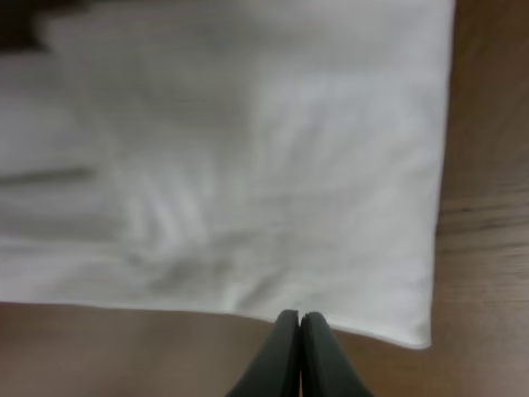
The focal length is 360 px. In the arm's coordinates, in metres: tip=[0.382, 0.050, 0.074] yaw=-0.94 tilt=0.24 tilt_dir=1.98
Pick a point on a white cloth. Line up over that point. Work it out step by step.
White cloth: at (260, 104)
Going straight down, the gripper lands at: (342, 205)
Gap right in the picture ≈ -0.040 m
Gap up in the picture ≈ 0.047 m
Picture right, in the arm's axes = (cos(yaw), sin(yaw)) = (cos(-0.94), sin(-0.94)) = (0.590, -0.808)
Picture up, in the arm's axes = (-sin(yaw), cos(yaw)) = (0.808, 0.590)
Move = gap right × picture right + gap up × picture up = -0.040 × (0.590, -0.808) + 0.047 × (0.808, 0.590) = (0.014, 0.060) m
Target = tip + move = (0.382, 0.050) + (0.014, 0.060) = (0.396, 0.110) m
Distance to move = √(0.014² + 0.060²) = 0.062 m
Lined up to begin with (within 0.02 m)? 0.062 ≥ 0.02, so no
